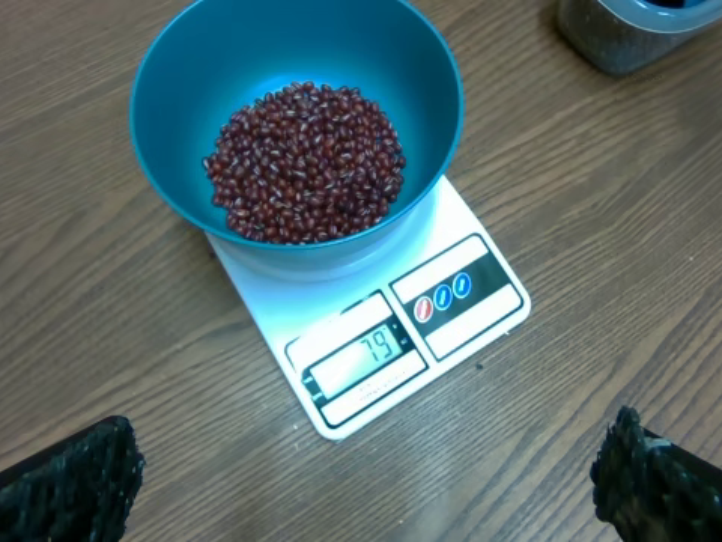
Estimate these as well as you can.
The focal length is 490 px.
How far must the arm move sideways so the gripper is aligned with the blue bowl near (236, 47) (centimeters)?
left by 8.5 cm
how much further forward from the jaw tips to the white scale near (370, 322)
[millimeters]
180 mm
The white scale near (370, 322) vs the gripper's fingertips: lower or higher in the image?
higher
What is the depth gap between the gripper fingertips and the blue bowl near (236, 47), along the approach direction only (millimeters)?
251 mm
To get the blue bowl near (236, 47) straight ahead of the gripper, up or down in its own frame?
up
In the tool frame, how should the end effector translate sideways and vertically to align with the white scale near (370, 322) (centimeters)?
left by 0.4 cm / down by 8.4 cm
